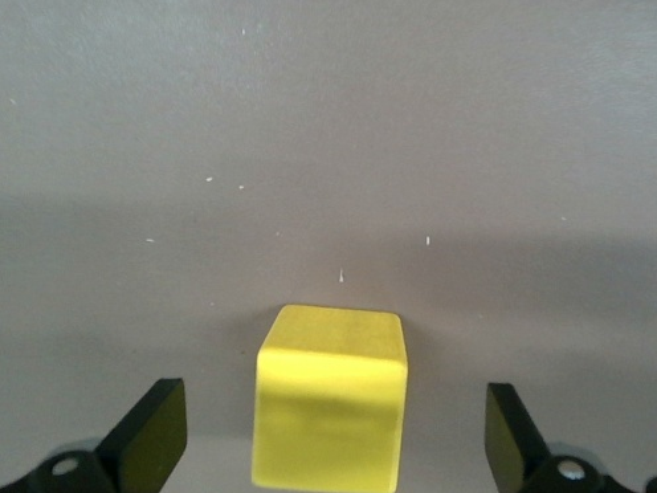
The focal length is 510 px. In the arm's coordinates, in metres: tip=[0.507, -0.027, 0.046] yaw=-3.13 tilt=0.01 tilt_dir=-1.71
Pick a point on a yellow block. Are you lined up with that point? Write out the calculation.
Yellow block: pixel (333, 400)
Spot straight below the gripper: (340, 395)
Error right in the picture ≈ -0.002 m
Error up in the picture ≈ -0.001 m
Picture right, in the arm's axes = (cos(yaw), sin(yaw)) = (cos(-3.13), sin(-3.13)) = (-1.000, -0.012)
Picture up, in the arm's axes = (-sin(yaw), cos(yaw)) = (0.012, -1.000)
Move = error right × picture right + error up × picture up = -0.002 × (-1.000, -0.012) + (-0.001) × (0.012, -1.000) = (0.002, 0.001) m
New position = tip + move = (0.507, -0.027) + (0.002, 0.001) = (0.509, -0.026) m
Length of the move = √(0.002² + 0.001²) = 0.002 m
Lined up (within 0.02 m)? 0.002 < 0.02, so yes
